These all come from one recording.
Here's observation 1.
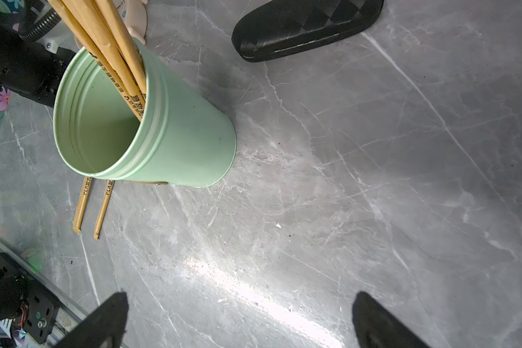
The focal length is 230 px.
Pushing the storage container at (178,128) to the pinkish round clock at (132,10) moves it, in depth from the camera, farther
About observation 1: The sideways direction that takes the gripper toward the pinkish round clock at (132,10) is left.
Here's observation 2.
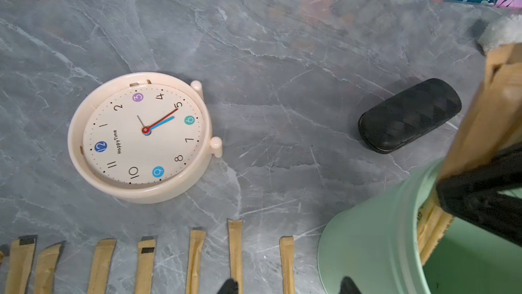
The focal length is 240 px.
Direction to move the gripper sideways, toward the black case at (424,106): right.
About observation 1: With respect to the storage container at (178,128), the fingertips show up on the right side of the frame.
